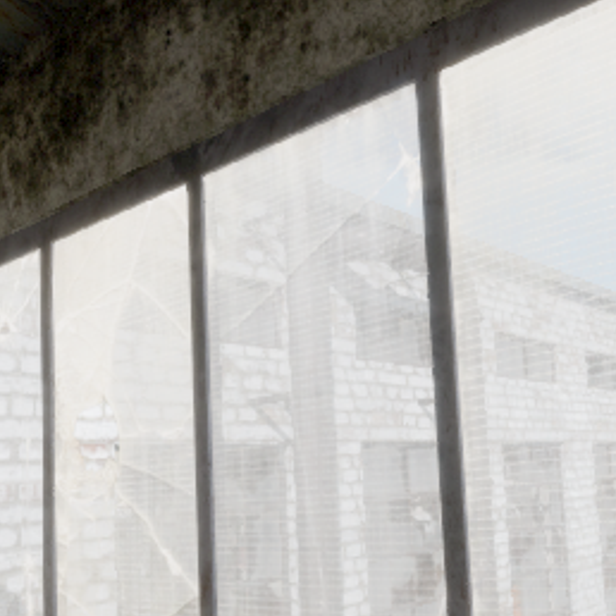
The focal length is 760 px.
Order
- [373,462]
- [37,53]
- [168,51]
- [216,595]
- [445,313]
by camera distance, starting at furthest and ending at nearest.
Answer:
[373,462] > [37,53] > [168,51] > [216,595] > [445,313]

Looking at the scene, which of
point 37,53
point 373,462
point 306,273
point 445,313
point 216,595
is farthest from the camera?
point 373,462

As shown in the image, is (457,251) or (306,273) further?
(306,273)

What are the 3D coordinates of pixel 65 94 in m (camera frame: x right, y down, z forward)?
(-0.64, -0.58, 2.49)

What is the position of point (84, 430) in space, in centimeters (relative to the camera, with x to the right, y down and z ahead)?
(-263, 160, 1026)

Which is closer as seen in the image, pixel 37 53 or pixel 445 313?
pixel 445 313

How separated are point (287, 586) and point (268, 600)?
17.6 meters

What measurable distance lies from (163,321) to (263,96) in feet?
74.6

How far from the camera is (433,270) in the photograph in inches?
55.1

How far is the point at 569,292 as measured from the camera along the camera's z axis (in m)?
19.8

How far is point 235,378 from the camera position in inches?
470

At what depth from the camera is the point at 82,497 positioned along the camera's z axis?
10.1 meters

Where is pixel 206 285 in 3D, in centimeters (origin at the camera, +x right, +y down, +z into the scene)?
(-22, -4, 192)

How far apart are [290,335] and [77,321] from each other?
9.16 feet

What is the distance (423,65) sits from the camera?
1484mm

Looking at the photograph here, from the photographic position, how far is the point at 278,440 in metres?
12.2

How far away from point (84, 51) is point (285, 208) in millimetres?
9631

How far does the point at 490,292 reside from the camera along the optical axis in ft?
56.2

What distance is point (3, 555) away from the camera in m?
9.33

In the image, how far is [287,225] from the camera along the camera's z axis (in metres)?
12.0

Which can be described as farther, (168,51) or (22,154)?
(22,154)

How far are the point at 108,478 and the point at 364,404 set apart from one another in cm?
483

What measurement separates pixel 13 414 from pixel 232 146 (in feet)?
28.3
